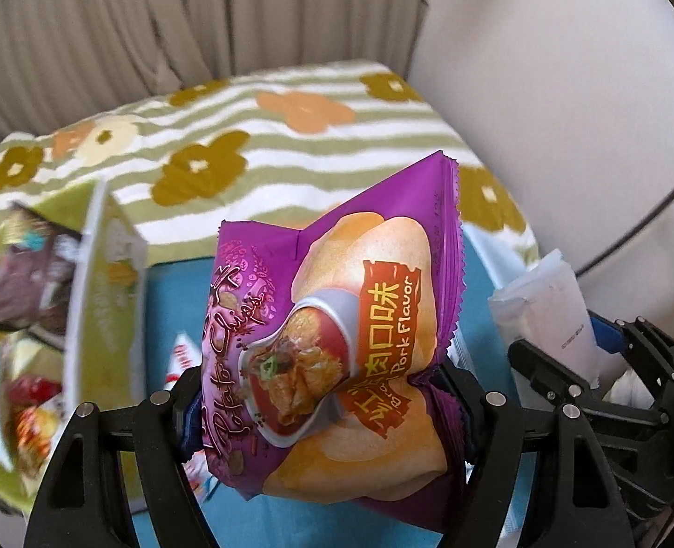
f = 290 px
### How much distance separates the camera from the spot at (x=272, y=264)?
It's roughly 96 millimeters from the lens.

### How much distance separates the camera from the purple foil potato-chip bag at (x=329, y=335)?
It's roughly 69 millimeters from the lens.

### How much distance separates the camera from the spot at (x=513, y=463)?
It's roughly 46 millimeters from the lens.

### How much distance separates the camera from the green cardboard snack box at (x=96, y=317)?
It's roughly 163 millimeters from the lens.

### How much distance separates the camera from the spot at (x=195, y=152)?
It's roughly 648 millimeters from the lens.

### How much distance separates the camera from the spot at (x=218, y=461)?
It's roughly 66 millimeters from the lens.

